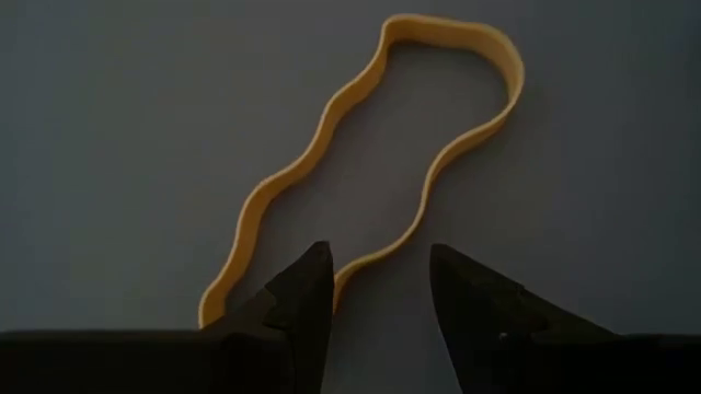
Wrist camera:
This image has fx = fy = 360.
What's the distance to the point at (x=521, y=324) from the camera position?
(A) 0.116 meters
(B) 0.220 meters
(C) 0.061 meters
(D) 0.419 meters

C

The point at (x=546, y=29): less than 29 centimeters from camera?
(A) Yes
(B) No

A

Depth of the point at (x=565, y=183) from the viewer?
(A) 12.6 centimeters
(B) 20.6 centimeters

A

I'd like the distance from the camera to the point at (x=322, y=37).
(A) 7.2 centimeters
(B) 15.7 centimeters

B

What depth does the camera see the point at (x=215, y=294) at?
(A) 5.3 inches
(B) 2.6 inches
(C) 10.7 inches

A

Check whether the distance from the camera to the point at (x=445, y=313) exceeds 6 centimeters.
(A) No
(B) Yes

B

